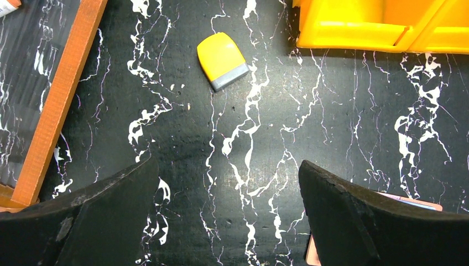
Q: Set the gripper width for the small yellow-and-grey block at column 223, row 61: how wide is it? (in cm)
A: About 4.4 centimetres, judging by the image.
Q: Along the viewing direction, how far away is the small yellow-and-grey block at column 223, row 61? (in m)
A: About 0.252 metres from the camera.
